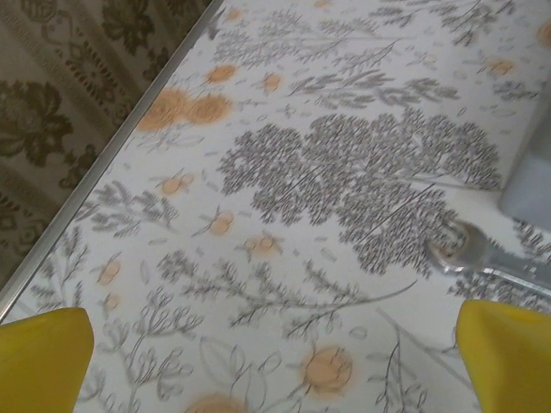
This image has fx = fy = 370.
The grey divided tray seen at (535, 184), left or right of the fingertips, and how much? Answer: I'd say 10.7cm right.
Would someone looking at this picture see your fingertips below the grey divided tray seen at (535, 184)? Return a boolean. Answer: True.
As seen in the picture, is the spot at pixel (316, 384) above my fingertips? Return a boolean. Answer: False.
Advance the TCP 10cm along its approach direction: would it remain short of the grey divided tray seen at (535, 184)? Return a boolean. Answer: false
